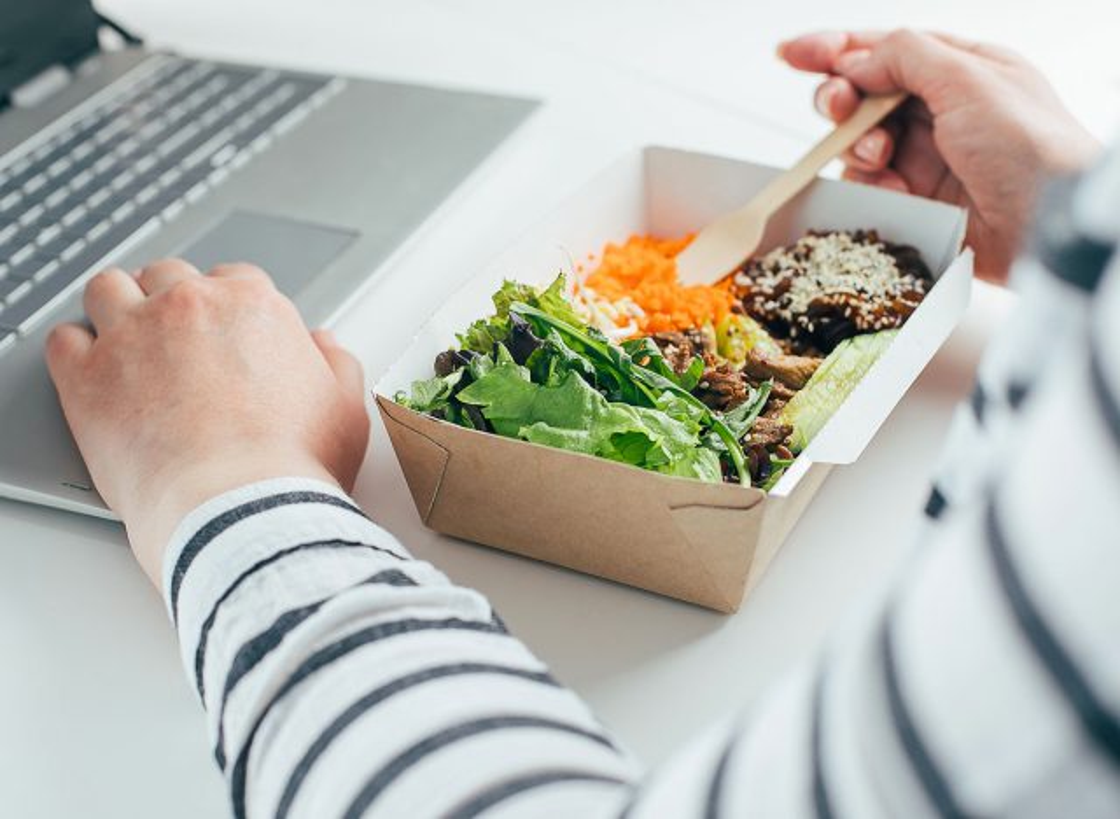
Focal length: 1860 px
Q: In the real world, how wide is the cardboard takeout container seen at 623,494 in m?
A: 0.119
Q: Tell me the actual length of the salad seen at 678,357. I need it in m.
A: 0.170
Q: What is the Euclidean distance between the salad seen at 678,357 and the shredded carrot seen at 658,286 in m?
A: 0.051
